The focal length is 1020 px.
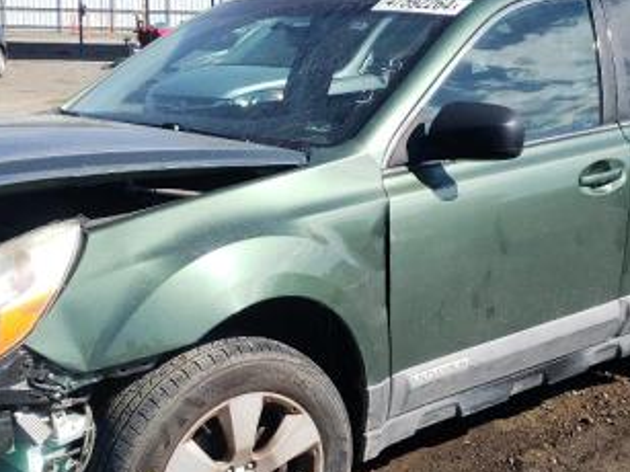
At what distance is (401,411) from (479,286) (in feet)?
1.66

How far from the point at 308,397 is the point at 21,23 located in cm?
4989

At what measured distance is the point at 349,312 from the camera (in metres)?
3.10

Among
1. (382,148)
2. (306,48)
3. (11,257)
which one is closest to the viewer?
(11,257)

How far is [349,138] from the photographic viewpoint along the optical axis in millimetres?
3264

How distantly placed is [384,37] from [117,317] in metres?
1.57

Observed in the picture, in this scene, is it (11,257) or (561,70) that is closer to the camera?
(11,257)

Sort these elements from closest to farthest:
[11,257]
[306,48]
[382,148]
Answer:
[11,257] < [382,148] < [306,48]

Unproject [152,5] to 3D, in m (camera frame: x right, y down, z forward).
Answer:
(-7.48, -10.59, 47.85)

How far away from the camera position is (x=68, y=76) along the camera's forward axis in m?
25.0

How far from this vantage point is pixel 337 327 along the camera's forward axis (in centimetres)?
317

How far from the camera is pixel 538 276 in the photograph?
3.67 m

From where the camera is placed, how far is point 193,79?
4.11 m

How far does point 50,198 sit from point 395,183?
1.08m

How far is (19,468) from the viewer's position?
2.53m

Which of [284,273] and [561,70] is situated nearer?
[284,273]

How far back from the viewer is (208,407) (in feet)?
9.07

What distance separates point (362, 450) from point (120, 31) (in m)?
48.5

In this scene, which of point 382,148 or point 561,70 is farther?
point 561,70

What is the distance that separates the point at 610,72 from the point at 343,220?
1547mm

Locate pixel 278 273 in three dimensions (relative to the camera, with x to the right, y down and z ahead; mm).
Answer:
(-105, 109, 2895)

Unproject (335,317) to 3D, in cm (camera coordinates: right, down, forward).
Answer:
(6, 25, 311)

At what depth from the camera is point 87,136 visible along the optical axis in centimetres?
328
